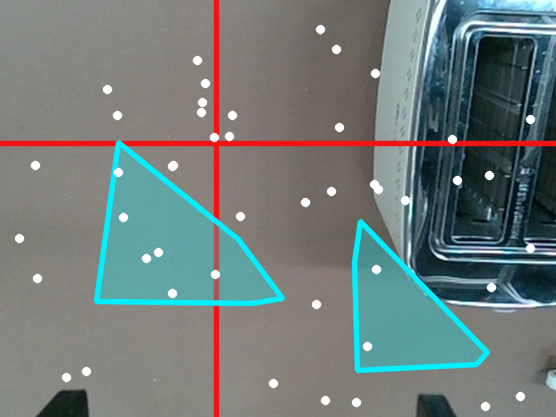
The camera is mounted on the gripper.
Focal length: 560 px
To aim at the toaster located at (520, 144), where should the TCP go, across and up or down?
168 mm right; 75 mm up
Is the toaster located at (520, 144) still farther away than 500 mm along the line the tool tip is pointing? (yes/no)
no
